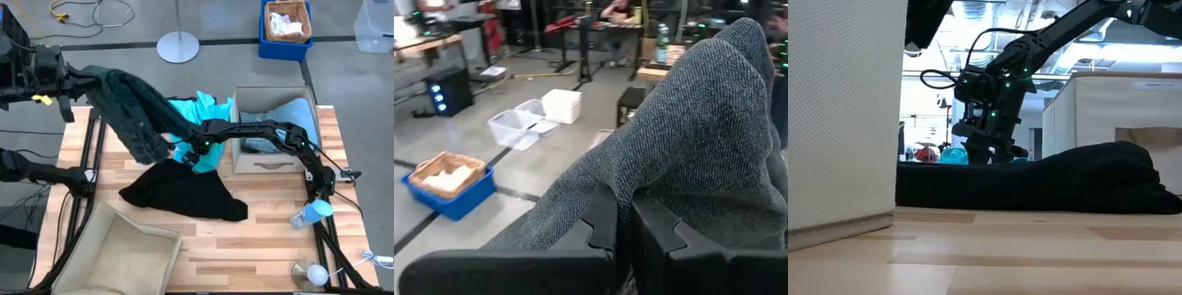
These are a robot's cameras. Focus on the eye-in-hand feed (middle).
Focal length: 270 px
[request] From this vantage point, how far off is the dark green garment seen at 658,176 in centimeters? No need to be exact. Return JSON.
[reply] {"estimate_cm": 10}
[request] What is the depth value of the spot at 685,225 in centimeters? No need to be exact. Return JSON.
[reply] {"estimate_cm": 7}
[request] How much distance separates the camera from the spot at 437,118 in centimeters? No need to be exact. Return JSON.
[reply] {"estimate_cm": 371}
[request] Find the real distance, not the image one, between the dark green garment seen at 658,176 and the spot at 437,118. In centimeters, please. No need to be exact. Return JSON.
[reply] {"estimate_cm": 423}
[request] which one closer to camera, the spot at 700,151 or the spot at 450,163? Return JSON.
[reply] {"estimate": "spot at 700,151"}
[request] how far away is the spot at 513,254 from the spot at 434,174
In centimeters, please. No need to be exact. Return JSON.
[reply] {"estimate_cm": 275}
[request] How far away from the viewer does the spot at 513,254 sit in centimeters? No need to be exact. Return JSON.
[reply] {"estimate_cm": 3}
